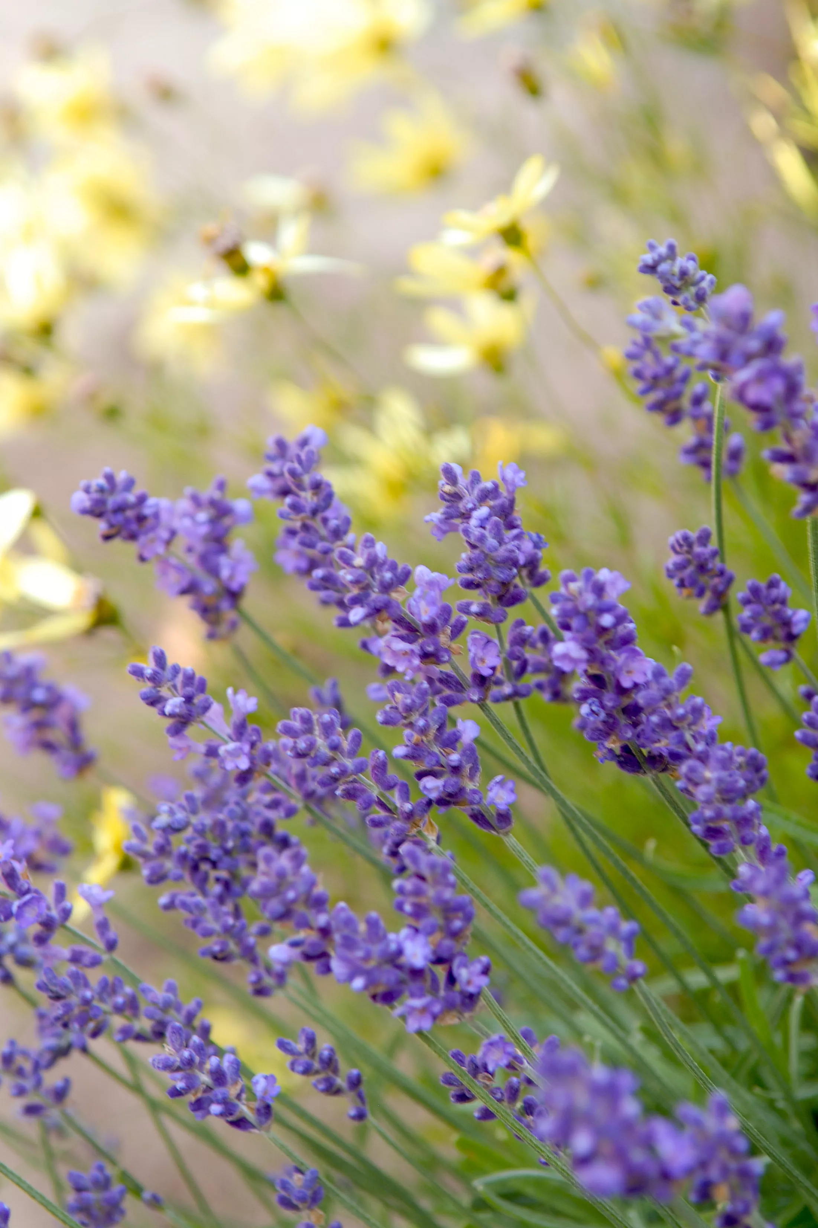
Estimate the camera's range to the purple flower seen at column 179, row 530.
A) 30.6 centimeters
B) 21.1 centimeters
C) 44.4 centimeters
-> A)
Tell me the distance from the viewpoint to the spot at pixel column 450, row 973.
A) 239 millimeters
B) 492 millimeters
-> A)
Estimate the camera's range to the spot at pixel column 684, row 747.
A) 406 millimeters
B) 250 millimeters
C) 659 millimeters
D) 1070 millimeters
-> B)
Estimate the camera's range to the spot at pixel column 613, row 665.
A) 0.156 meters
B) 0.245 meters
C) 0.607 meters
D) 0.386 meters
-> B)
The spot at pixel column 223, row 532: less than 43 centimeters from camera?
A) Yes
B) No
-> A)
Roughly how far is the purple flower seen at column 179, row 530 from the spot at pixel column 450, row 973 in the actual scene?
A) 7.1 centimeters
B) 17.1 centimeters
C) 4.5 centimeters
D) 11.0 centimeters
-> D)
